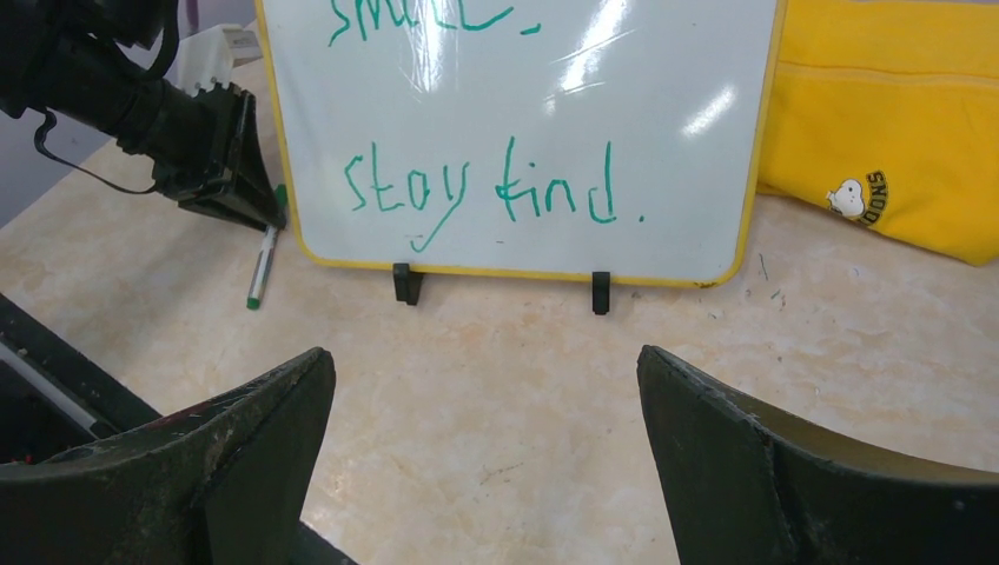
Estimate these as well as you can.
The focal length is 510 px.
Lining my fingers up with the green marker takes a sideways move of 8 inches to the left.
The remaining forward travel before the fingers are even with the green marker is 10 inches.
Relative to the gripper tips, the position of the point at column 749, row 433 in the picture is lower.
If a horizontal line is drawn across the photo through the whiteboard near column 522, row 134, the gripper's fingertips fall below it.
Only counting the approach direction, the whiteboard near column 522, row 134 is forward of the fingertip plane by 9 inches.
